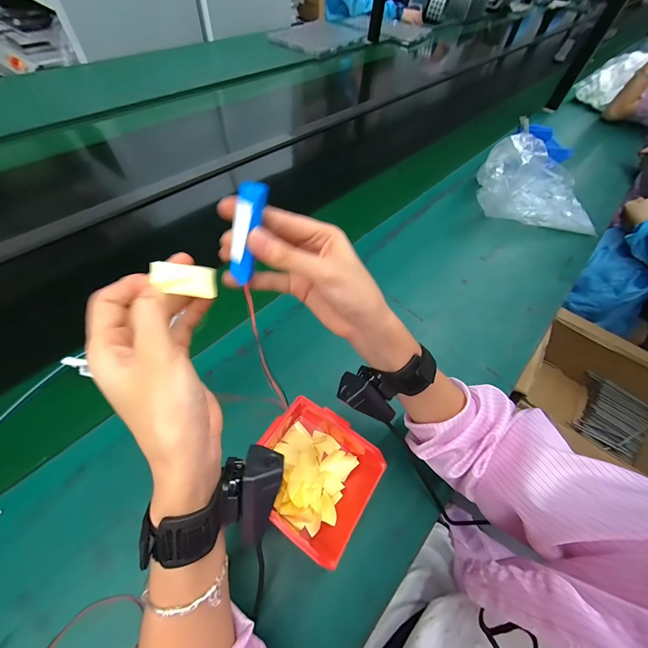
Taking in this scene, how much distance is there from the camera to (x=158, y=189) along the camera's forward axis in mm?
723

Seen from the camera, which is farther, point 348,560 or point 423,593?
point 423,593

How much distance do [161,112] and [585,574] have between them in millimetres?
1934

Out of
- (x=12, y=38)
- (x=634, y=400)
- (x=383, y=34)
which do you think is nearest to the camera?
(x=634, y=400)

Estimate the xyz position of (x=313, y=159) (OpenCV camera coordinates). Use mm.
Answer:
(-76, -1163, 2029)

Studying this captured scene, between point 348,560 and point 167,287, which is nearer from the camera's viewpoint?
point 167,287

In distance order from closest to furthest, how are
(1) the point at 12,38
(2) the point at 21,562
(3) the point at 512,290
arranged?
(2) the point at 21,562
(3) the point at 512,290
(1) the point at 12,38

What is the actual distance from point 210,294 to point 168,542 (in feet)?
0.527

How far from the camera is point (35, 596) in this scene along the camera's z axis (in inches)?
11.64

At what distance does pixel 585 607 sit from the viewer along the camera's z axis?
0.569 feet

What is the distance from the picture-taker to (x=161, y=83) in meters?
1.277

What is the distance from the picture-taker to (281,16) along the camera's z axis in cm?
130.9

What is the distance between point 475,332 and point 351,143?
1.750 meters

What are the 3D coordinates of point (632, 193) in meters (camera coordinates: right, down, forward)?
(0.844, -0.356, 0.786)

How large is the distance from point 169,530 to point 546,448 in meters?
0.311

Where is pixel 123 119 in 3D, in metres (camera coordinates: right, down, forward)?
(-0.923, -0.942, 1.321)

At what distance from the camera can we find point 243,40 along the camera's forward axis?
1.245 metres

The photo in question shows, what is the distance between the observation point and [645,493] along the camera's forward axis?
0.216 meters

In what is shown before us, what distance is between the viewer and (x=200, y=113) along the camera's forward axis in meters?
1.447

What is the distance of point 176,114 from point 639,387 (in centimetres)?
203.6

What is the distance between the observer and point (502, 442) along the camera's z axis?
30.4 cm

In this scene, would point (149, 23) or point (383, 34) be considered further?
point (383, 34)

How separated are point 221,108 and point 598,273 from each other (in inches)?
67.82
